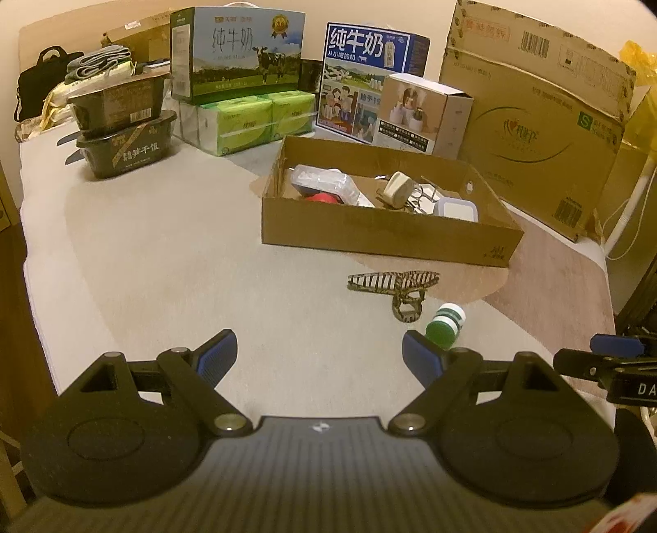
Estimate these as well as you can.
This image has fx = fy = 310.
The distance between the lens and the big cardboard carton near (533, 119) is 0.42 m.
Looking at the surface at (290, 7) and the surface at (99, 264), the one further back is the surface at (290, 7).
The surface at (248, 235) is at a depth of 0.36 m.
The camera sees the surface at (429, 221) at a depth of 0.32 m.
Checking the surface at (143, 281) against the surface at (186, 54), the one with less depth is the surface at (143, 281).
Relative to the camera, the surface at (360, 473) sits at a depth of 0.05 m.
